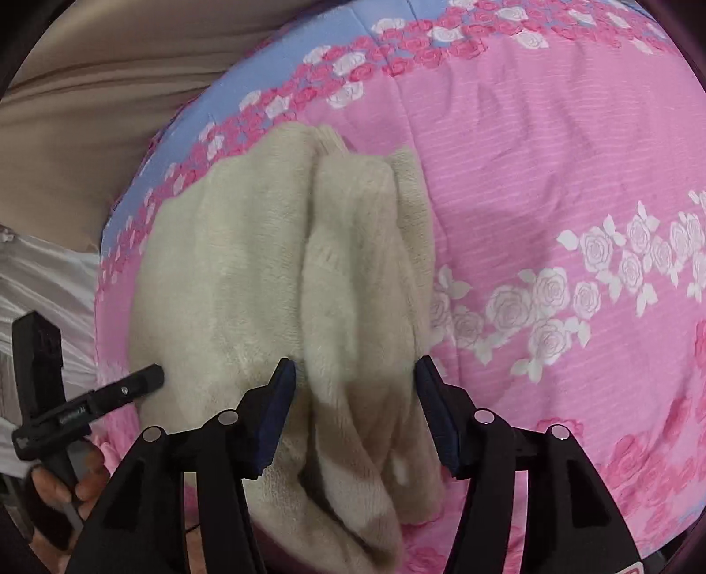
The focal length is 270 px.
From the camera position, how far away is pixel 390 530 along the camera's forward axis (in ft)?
0.32

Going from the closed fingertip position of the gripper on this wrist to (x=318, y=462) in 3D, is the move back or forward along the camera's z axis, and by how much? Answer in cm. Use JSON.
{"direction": "back", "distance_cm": 2.2}

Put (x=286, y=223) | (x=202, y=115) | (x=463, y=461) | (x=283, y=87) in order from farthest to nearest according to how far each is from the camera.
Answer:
(x=202, y=115), (x=283, y=87), (x=286, y=223), (x=463, y=461)

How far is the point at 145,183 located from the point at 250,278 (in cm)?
52.1

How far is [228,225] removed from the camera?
14.5 cm

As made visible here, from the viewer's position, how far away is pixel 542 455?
56 millimetres

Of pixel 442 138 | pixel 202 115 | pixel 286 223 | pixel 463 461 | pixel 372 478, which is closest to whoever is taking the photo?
pixel 463 461

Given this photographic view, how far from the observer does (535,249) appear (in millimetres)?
129

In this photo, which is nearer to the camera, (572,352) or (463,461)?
(463,461)

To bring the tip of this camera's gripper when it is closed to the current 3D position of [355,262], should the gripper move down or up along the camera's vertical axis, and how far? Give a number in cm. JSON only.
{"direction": "up", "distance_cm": 5.3}

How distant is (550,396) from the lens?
118mm

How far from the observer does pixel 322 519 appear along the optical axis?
102 mm

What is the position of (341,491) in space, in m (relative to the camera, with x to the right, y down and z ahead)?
(-0.005, 0.083, 0.099)

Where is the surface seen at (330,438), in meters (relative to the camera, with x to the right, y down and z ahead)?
(-0.009, 0.057, 0.104)

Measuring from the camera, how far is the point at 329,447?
104mm

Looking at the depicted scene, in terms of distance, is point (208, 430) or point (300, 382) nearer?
point (208, 430)

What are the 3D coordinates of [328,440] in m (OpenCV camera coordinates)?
(-0.010, 0.058, 0.104)

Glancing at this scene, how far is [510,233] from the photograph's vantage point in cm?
13.6

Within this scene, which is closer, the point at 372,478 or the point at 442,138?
the point at 372,478

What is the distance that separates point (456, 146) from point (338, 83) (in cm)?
14.8

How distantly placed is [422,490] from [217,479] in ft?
0.35

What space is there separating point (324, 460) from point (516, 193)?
0.18 m

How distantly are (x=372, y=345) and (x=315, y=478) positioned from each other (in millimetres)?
71

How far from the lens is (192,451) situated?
0.06 m

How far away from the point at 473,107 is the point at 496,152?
0.05m

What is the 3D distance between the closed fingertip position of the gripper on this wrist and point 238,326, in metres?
0.06

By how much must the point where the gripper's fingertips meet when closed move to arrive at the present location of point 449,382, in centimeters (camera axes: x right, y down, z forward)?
(5.3, 0.9, 1.3)
